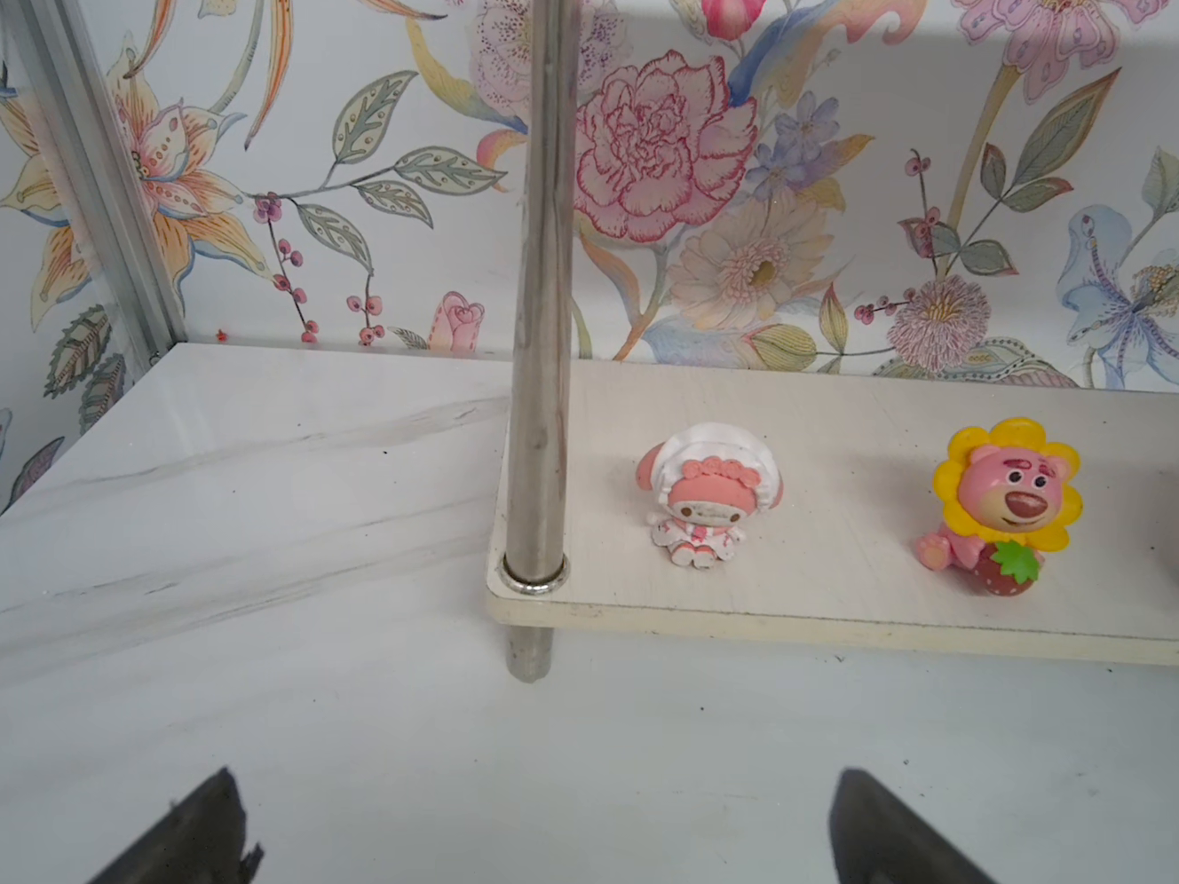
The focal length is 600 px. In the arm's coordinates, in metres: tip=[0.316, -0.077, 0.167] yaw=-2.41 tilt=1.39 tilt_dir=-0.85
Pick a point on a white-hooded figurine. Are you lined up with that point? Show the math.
White-hooded figurine: pixel (707, 502)
Spot straight below the gripper: below the picture
Error right in the picture ≈ 0.070 m
Error up in the picture ≈ 0.138 m
Picture right, in the arm's axes = (cos(yaw), sin(yaw)) = (cos(-2.41), sin(-2.41)) = (-0.744, -0.668)
Picture up, in the arm's axes = (-sin(yaw), cos(yaw)) = (0.668, -0.744)
Move = error right × picture right + error up × picture up = 0.070 × (-0.744, -0.668) + 0.138 × (0.668, -0.744) = (0.040, -0.149) m
Goal = tip + move = (0.316, -0.077) + (0.040, -0.149) = (0.356, -0.226) m
Length of the move = √(0.040² + (-0.149)²) = 0.154 m
Lined up (within 0.02 m)? 0.154 ≥ 0.02, so no
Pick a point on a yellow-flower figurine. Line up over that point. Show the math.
Yellow-flower figurine: pixel (1006, 502)
Spot straight below the gripper: below the picture
Error right in the picture ≈ 0.192 m
Error up in the picture ≈ 0.139 m
Picture right, in the arm's axes = (cos(yaw), sin(yaw)) = (cos(-2.41), sin(-2.41)) = (-0.744, -0.668)
Picture up, in the arm's axes = (-sin(yaw), cos(yaw)) = (0.668, -0.744)
Move = error right × picture right + error up × picture up = 0.192 × (-0.744, -0.668) + 0.139 × (0.668, -0.744) = (-0.050, -0.232) m
Goal = tip + move = (0.316, -0.077) + (-0.050, -0.232) = (0.266, -0.309) m
Length of the move = √((-0.050)² + (-0.232)²) = 0.237 m
Lined up to begin with (within 0.02 m)? 0.237 ≥ 0.02, so no
